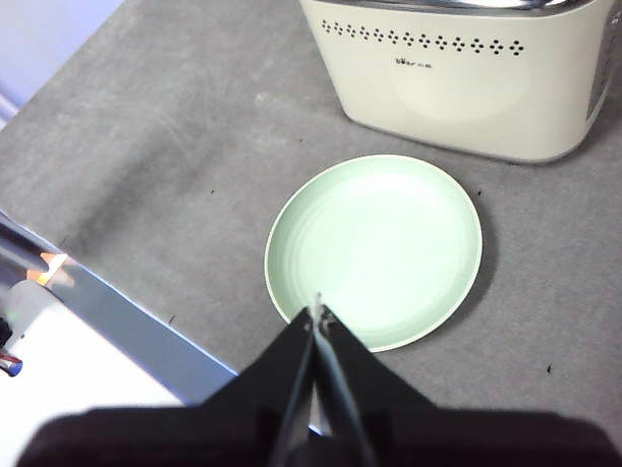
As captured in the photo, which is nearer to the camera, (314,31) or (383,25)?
(383,25)

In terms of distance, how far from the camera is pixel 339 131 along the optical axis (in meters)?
0.525

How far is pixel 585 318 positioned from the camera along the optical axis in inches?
13.72

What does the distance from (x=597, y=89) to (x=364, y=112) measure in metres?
0.205

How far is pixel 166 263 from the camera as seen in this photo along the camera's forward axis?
1.698 feet

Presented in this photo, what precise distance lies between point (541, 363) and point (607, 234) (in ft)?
0.399

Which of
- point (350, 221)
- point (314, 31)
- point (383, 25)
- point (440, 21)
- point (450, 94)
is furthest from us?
point (350, 221)

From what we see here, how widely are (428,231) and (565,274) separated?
11.7 centimetres

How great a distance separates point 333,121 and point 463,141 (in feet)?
0.543

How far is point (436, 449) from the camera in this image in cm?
5.3

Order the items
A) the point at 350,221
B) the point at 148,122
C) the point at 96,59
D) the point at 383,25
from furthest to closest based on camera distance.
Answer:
the point at 96,59 → the point at 148,122 → the point at 350,221 → the point at 383,25

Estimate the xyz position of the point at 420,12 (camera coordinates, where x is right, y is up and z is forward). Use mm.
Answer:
(78, 157, 325)

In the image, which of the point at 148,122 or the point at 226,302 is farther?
the point at 148,122

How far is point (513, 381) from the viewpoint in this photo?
34.6 centimetres

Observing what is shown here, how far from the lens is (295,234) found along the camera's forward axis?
463 mm

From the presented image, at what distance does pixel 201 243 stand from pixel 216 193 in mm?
66

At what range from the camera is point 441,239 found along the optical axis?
41.8 cm

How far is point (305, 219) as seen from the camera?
467 mm

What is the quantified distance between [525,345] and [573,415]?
0.056 metres

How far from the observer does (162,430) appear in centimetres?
5.5

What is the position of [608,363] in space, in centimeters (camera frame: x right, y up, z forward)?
(21.4, -9.4, 33.0)

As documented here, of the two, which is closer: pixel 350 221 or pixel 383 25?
pixel 383 25

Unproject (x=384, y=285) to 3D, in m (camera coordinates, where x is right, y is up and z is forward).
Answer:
(0.066, -0.047, 0.415)
